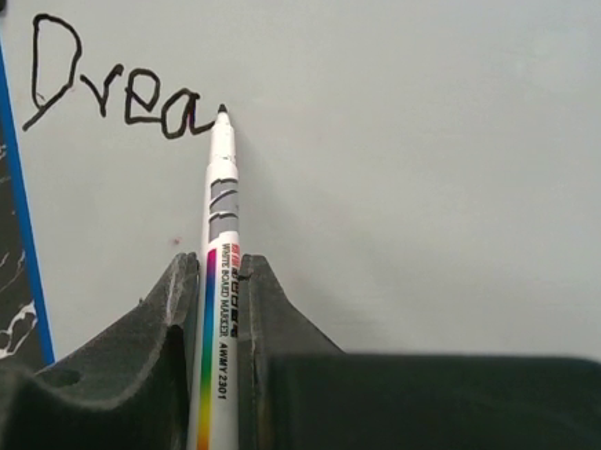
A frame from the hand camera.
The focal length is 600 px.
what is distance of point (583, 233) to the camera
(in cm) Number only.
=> 19.5
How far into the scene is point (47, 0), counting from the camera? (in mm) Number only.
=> 212
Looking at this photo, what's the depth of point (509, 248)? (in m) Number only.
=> 0.203
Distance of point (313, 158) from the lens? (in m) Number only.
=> 0.209
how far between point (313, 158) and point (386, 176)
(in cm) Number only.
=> 2.6
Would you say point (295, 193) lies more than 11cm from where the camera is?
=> Yep.
